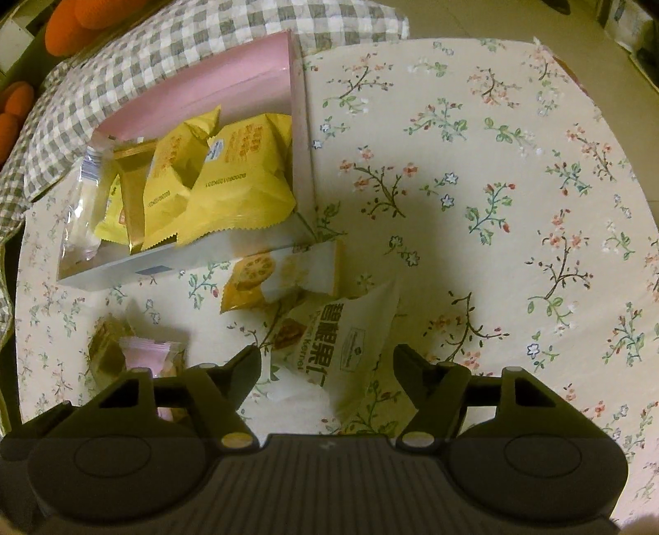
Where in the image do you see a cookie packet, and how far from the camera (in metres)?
(280, 275), 0.172 metres

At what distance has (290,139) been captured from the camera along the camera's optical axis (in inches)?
6.89

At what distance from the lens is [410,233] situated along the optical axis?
18.7 centimetres

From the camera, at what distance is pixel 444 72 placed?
0.695ft

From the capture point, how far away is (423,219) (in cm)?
18.7

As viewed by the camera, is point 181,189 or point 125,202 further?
point 125,202

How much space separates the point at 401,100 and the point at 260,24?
16.6cm

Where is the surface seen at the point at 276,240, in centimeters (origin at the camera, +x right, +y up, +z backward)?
(-3.0, 2.4, -18.2)

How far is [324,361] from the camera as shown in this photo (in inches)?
4.71

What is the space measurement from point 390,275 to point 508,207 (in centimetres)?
9.6

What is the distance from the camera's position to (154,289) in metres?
0.225

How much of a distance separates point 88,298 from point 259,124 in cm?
24.4

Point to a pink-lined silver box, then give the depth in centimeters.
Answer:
(297,123), 17.9 centimeters

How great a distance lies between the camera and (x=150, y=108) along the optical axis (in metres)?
0.257

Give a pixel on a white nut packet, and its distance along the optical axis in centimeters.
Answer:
(341, 333), 12.1 centimeters

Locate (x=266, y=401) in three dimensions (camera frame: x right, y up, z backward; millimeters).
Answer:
(-38, -77, -181)

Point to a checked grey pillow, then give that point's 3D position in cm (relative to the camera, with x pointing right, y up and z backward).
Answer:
(164, 54), at (-17.8, 24.8, -23.2)

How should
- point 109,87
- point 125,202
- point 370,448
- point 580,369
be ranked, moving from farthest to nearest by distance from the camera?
point 109,87, point 125,202, point 580,369, point 370,448

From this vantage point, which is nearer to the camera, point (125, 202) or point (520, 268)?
point (520, 268)

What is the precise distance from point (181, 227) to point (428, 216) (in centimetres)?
15.2

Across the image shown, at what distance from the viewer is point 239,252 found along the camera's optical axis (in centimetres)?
19.3
